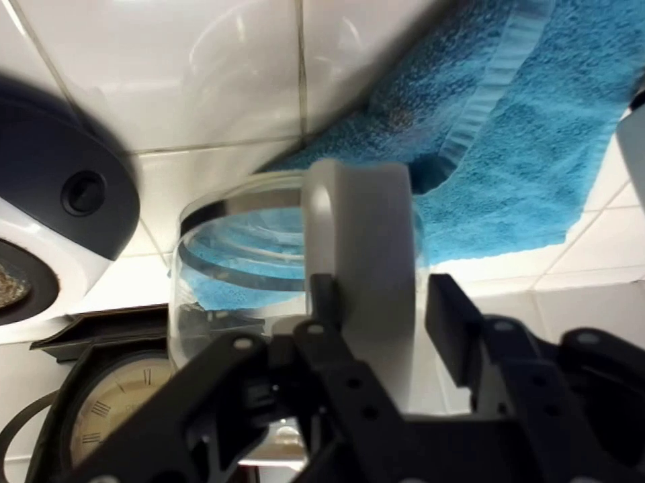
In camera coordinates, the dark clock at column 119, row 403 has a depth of 16in.
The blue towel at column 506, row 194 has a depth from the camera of 13in.
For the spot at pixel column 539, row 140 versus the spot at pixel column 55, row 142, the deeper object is the spot at pixel column 539, row 140.
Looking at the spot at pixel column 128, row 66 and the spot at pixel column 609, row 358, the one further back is the spot at pixel column 128, row 66.
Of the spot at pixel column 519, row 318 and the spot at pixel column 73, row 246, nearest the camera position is the spot at pixel column 73, row 246.
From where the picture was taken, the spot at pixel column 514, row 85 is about 10in away.
